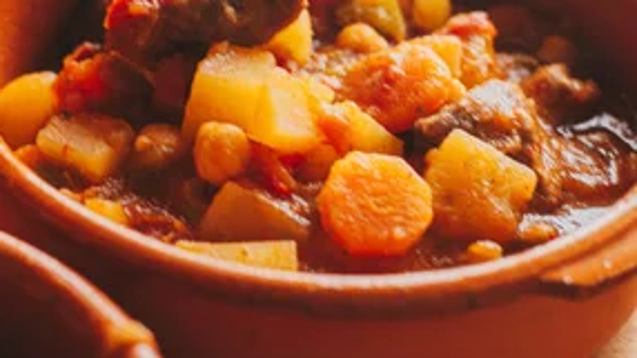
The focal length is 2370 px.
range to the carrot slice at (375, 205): 53 cm.
